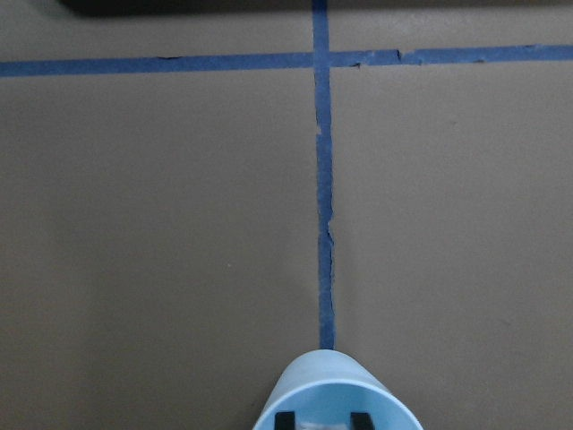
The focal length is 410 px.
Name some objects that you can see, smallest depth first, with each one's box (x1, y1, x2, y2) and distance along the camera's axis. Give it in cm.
- blue tape: [330, 45, 573, 67]; 25.5 cm
- blue tape: [312, 0, 336, 349]; 25.7 cm
- blue tape: [0, 53, 313, 77]; 25.7 cm

